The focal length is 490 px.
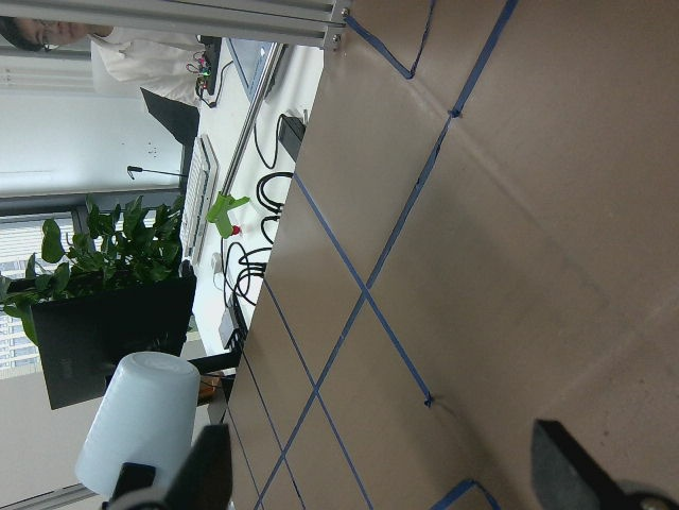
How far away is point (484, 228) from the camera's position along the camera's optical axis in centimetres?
43.8

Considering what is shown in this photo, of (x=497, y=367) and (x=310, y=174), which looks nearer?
(x=497, y=367)

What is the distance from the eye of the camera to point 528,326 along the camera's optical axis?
1.346 feet

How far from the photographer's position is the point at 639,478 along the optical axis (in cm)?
34.5

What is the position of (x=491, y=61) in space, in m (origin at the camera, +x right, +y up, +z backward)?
(0.125, 0.161, -0.410)

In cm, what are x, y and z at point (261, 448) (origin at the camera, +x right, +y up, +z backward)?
(-16.8, -40.6, -103.5)

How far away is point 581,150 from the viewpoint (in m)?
0.352

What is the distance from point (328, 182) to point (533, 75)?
1.080 feet

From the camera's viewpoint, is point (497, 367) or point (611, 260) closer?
point (611, 260)

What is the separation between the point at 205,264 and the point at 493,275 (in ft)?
3.930

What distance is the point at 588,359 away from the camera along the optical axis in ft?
1.206

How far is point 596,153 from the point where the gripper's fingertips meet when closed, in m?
0.278

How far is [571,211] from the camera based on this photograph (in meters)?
0.364

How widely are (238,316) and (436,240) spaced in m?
0.842

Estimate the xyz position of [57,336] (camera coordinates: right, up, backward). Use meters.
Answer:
(-0.577, -0.165, -1.002)

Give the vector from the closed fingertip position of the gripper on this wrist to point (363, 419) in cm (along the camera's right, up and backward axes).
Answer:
(1.7, -16.2, -50.1)

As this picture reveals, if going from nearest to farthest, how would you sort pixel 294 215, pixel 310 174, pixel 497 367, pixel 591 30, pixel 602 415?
pixel 591 30
pixel 602 415
pixel 497 367
pixel 310 174
pixel 294 215

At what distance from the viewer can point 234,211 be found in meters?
1.225

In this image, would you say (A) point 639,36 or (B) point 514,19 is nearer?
(A) point 639,36

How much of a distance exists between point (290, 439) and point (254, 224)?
0.471m

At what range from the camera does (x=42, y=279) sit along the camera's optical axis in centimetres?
270.3

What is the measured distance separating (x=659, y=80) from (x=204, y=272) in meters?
1.376

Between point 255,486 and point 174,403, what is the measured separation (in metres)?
0.833

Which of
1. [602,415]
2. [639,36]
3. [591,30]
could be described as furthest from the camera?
[602,415]

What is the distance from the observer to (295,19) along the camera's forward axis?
0.537 m

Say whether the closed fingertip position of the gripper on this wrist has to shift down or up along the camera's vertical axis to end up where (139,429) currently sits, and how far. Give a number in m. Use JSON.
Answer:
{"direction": "down", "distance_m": 0.069}

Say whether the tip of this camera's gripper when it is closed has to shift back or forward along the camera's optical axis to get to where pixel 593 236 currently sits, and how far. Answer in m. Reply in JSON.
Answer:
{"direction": "forward", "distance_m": 0.192}
